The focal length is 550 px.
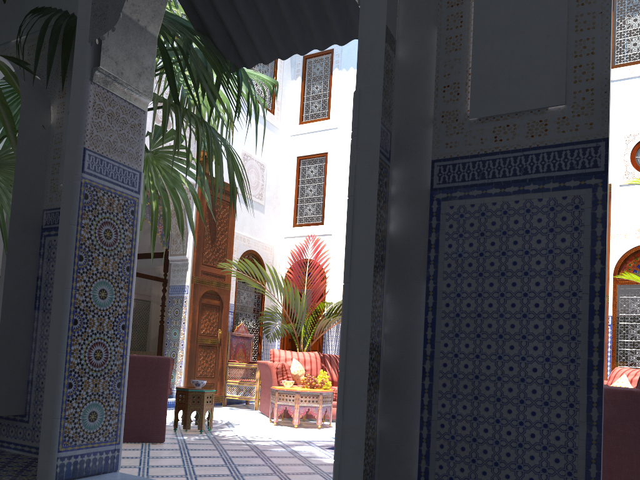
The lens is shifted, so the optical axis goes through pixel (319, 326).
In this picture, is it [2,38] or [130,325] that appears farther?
[2,38]

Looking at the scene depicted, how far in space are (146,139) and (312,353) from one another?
8.76ft

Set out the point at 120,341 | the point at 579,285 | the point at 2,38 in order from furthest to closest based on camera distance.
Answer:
the point at 2,38, the point at 120,341, the point at 579,285

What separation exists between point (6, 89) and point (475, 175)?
3484 millimetres

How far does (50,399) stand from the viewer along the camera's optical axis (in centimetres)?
194

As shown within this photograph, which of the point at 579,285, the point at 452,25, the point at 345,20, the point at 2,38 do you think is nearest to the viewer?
the point at 579,285

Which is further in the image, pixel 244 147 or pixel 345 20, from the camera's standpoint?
pixel 244 147

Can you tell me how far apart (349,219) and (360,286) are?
183 millimetres

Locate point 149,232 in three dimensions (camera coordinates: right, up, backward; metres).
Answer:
(-2.80, 1.54, -9.01)

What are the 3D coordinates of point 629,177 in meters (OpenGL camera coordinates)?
(3.12, 1.50, -5.51)

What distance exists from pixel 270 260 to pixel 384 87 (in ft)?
18.4

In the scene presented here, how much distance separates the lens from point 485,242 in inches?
61.0

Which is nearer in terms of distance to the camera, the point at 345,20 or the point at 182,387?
the point at 345,20

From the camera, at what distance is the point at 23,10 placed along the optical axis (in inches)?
106

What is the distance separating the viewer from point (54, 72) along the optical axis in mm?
2552

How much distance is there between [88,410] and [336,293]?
5116mm

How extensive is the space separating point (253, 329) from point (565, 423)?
572 centimetres

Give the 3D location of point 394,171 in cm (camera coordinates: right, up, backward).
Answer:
(23, 49, -171)

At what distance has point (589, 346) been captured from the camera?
140cm

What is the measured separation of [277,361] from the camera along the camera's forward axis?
563 cm

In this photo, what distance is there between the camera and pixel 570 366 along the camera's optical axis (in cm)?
142

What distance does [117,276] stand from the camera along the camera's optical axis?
2.13 m

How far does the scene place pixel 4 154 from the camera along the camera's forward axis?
353 centimetres
